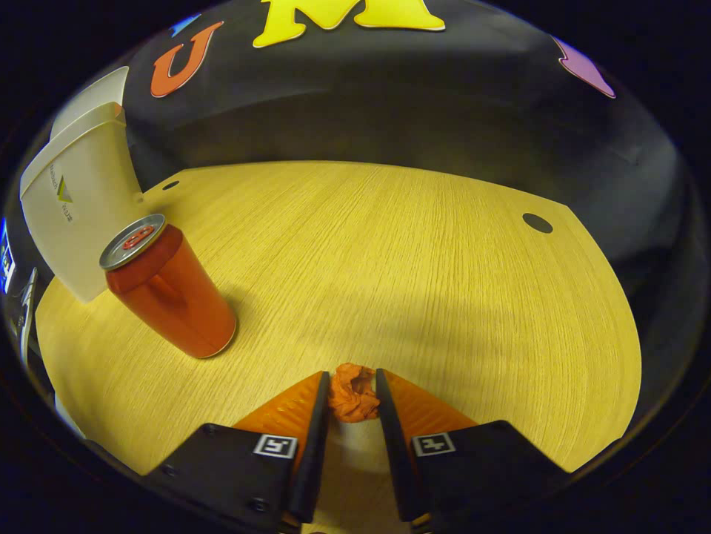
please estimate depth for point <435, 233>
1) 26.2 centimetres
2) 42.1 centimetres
1
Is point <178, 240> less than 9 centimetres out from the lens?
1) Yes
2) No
2
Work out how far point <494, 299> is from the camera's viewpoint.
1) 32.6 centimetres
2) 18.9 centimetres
2
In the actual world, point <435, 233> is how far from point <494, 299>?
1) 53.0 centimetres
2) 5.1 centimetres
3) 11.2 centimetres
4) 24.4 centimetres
3
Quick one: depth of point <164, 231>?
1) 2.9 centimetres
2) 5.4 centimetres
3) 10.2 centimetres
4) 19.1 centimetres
3
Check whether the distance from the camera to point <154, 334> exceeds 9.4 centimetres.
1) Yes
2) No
1
